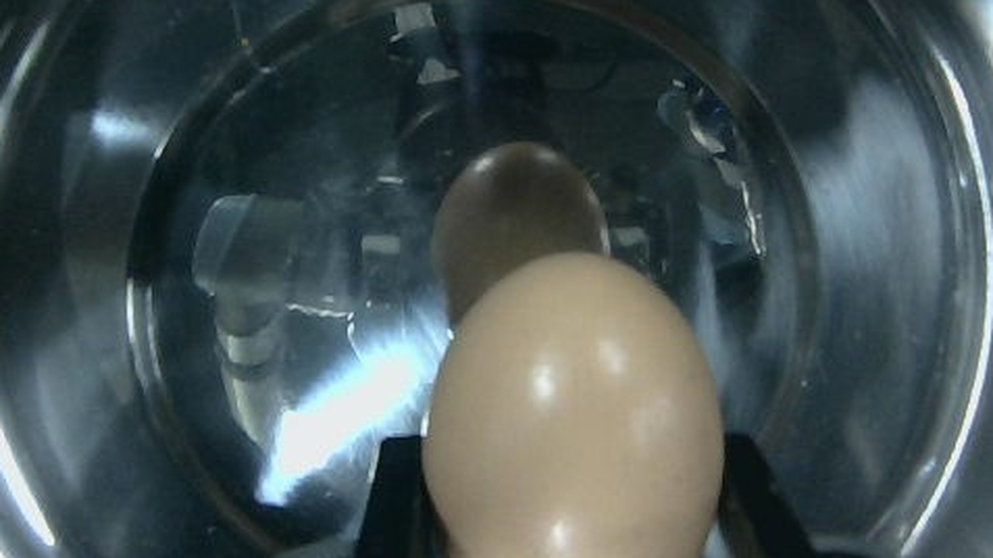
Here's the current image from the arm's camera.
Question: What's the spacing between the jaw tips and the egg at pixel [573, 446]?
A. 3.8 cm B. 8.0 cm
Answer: A. 3.8 cm

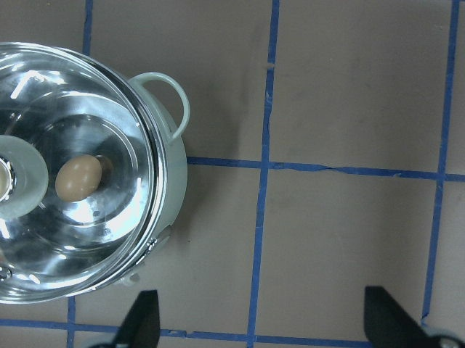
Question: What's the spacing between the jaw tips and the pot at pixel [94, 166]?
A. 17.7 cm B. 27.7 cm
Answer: B. 27.7 cm

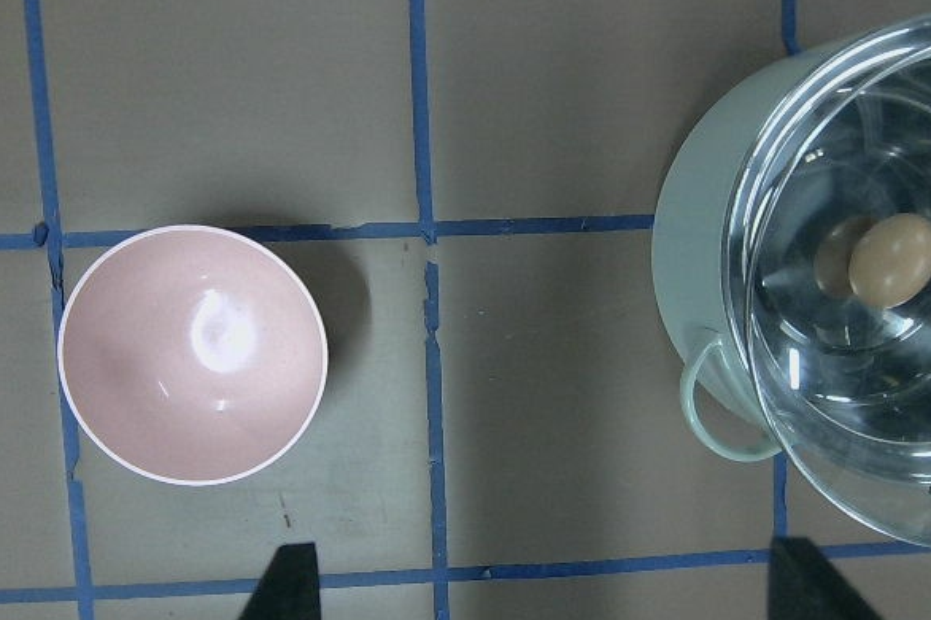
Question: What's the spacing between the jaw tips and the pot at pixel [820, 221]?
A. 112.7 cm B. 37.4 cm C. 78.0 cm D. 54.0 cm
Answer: B. 37.4 cm

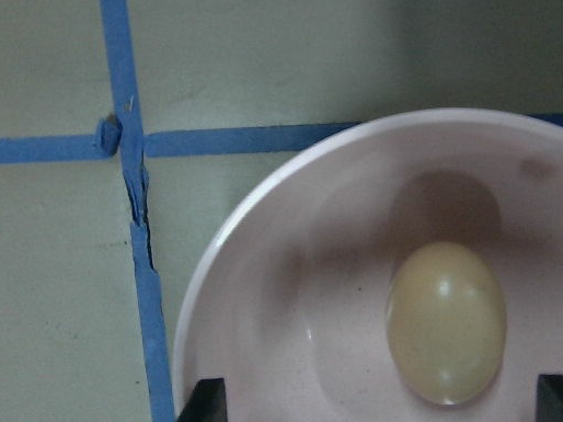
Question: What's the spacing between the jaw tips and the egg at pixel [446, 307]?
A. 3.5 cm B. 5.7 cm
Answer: A. 3.5 cm

